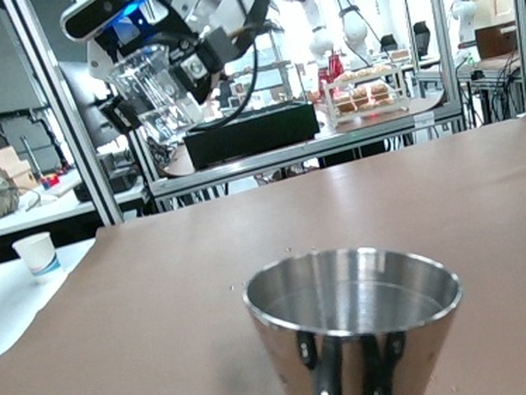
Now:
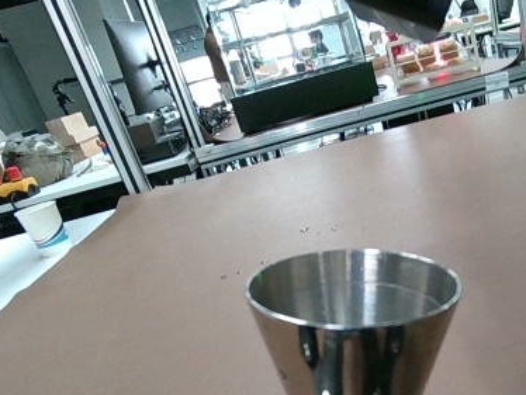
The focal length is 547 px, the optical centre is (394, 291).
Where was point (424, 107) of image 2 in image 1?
[358, 144]
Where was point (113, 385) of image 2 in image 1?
[172, 365]
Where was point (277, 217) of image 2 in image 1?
[259, 241]
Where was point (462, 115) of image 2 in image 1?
[399, 154]
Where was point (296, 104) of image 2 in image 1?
[243, 141]
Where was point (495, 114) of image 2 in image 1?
[428, 153]
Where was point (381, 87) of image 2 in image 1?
[320, 125]
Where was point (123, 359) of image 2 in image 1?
[170, 348]
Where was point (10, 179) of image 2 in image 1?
out of view
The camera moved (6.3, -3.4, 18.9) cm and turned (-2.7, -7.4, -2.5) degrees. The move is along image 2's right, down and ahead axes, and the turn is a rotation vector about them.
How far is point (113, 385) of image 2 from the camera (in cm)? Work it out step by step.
Same point in image 1: (172, 365)
Lens distortion: small
Corrected for the turn = (172, 365) rotated by (2.7, 7.4, 2.5) degrees = (249, 329)
Disparity in x = 249 - 113 = 136 px
Pixels from centre = 249 - 394 = -145 px
Depth = (focal length * move right - pixels from centre * move ahead) / disparity = (547 * 6.3 - (-145) * 18.9) / 136 = (3446.1 - (-2740.5)) / 136 = 6186.6 / 136 = 45.5 cm
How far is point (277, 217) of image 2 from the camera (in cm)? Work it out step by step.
Same point in image 1: (259, 241)
Lens distortion: small
Corrected for the turn = (259, 241) rotated by (2.7, 7.4, 2.5) degrees = (334, 212)
Disparity in x = 334 - 277 = 57 px
Pixels from centre = 334 - 394 = -60 px
Depth = (focal length * move right - pixels from centre * move ahead) / disparity = (547 * 6.3 - (-60) * 18.9) / 57 = (3446.1 - (-1134)) / 57 = 4580.1 / 57 = 80.4 cm
